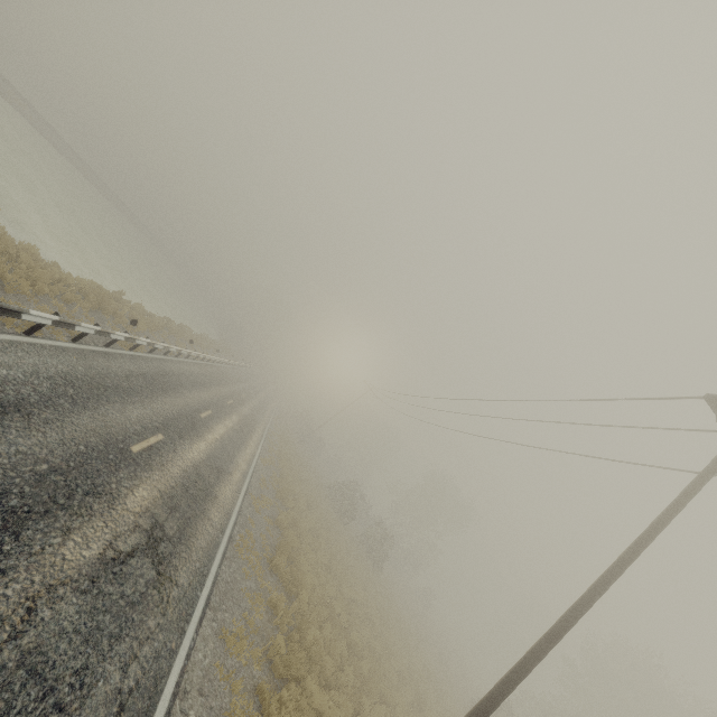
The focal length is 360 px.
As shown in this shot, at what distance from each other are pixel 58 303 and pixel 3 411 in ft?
24.6

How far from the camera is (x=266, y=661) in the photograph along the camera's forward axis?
28.3 ft

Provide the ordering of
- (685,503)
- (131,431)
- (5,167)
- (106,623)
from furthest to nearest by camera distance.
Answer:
1. (5,167)
2. (131,431)
3. (685,503)
4. (106,623)

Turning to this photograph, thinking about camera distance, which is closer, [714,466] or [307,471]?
[714,466]

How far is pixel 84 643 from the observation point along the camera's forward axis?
4848 millimetres

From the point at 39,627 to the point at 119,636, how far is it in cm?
129

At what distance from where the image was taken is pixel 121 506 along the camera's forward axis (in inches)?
289

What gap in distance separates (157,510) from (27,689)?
15.0 ft

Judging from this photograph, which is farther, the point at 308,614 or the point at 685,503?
the point at 308,614

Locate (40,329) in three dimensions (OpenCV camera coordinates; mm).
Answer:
(-8790, -791, 9922)

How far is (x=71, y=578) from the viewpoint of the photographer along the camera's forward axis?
5285 mm

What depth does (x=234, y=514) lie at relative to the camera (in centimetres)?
1252

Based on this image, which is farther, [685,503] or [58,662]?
[685,503]

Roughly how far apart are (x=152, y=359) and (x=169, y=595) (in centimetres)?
1199

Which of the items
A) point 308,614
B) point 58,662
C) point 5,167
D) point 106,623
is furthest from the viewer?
point 5,167

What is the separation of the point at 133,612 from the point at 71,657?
1.39 metres

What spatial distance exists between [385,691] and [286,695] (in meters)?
7.57

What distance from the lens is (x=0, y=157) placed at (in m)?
19.8
